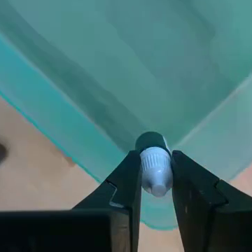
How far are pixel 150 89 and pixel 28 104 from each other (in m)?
0.09

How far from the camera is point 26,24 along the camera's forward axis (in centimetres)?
15.8

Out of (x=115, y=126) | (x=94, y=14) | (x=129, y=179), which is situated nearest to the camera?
(x=129, y=179)

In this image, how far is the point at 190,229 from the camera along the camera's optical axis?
0.08m

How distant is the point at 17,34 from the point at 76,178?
11.5 centimetres

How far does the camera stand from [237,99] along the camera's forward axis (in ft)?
0.60

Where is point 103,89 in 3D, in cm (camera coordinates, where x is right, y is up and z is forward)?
(-1.7, 2.7, 17.2)

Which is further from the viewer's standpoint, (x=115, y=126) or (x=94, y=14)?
(x=115, y=126)

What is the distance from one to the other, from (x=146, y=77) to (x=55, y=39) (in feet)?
0.23

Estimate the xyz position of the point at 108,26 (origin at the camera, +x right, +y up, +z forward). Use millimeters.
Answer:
(-12, 70, 162)

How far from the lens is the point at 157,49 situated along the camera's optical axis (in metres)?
0.17

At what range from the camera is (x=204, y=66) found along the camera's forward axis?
0.17 metres

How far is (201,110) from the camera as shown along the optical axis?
182 mm

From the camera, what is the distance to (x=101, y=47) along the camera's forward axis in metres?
0.17

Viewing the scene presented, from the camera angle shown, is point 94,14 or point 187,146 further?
point 187,146

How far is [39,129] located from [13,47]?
5.9 centimetres

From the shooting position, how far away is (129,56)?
16.8 centimetres

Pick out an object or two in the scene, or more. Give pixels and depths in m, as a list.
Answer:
- translucent green plastic tray (146, 63): 0.170 m
- small bottle (153, 166): 0.093 m
